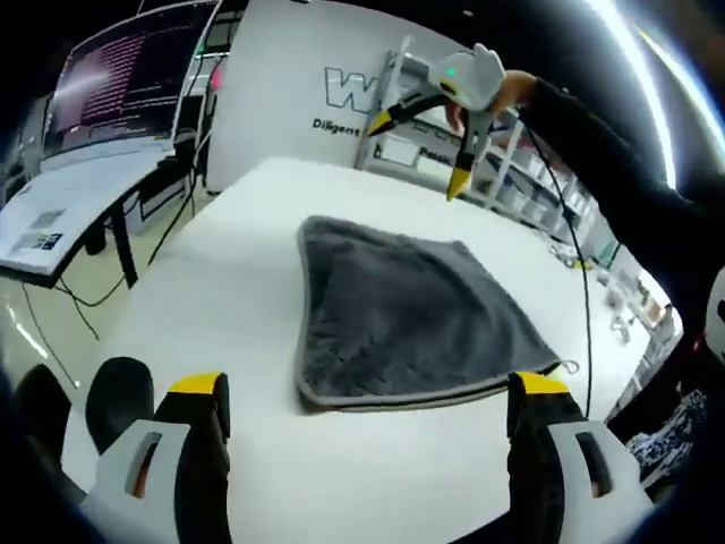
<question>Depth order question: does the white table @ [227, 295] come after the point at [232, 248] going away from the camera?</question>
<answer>no</answer>
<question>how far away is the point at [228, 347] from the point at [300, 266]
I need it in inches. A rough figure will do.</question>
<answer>My estimate is 6 in.</answer>
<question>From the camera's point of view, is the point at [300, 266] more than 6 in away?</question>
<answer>yes</answer>
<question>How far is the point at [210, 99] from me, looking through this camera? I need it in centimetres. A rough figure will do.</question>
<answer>The depth is 152 cm.</answer>
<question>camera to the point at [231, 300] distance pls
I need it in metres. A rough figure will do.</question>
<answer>The depth is 0.22 m.</answer>
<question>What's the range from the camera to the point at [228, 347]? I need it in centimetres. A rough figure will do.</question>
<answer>Close to 18 cm.</answer>
